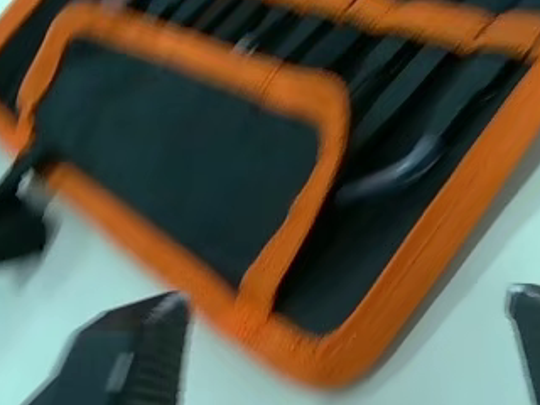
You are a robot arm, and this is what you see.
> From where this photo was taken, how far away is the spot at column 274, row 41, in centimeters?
roughly 20.1 centimeters
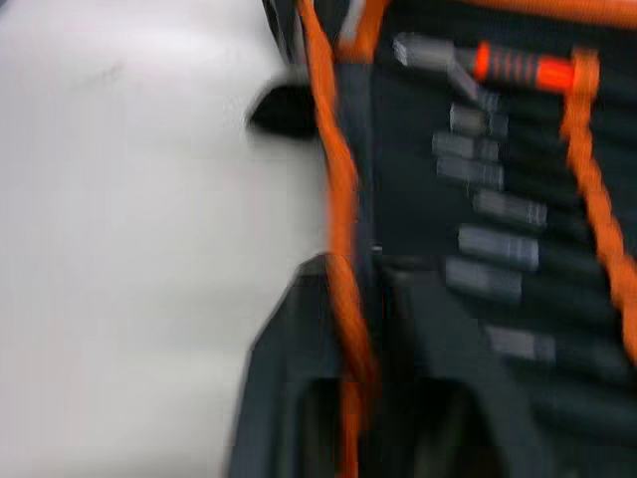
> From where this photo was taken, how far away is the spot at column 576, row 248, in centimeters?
roughly 14.5 centimeters
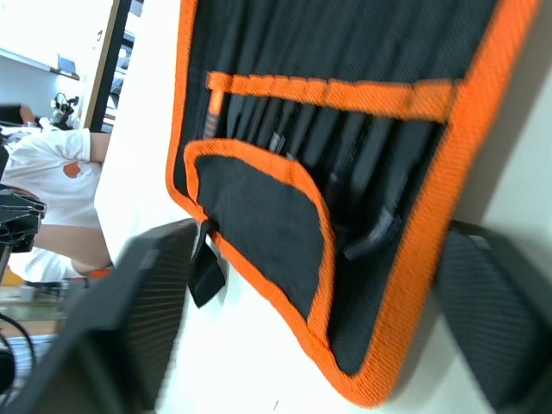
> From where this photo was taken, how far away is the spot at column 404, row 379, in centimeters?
roughly 9.6 centimeters
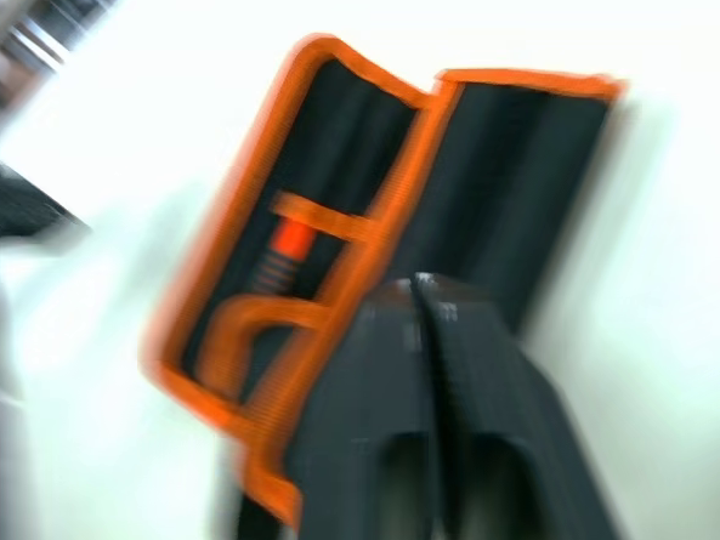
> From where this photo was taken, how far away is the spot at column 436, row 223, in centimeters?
roughly 16.4 centimeters
